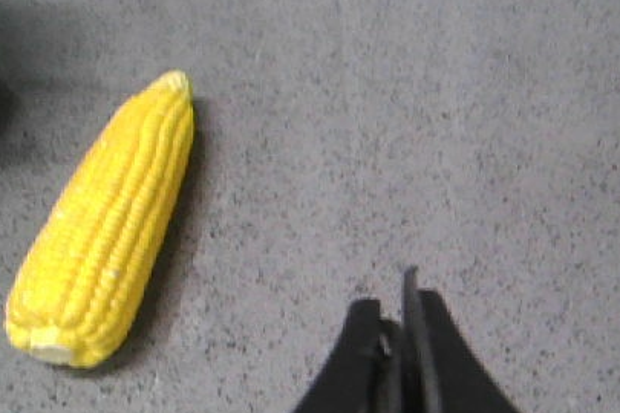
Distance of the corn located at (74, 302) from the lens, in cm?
The corn located at (74, 302) appears at a camera distance of 30.3 centimetres.
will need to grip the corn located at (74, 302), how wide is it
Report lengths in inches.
A gripper closing on the corn located at (74, 302) needs an opening of about 1.9 inches.
